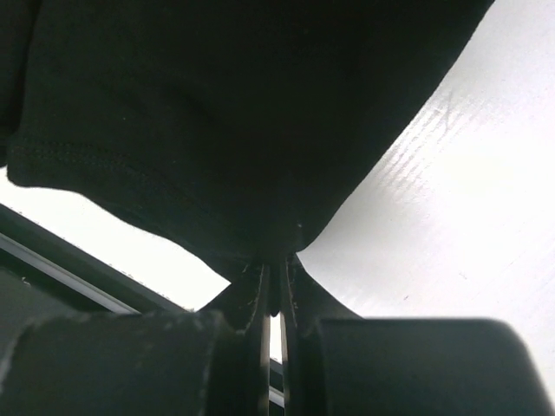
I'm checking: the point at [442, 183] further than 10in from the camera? No
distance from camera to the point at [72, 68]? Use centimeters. ~13.2cm
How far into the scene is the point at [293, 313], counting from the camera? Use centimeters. ~7.5cm
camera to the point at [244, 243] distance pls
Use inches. ~5.5in
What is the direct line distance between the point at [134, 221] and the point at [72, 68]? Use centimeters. ~6.7cm
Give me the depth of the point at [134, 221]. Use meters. ~0.154m
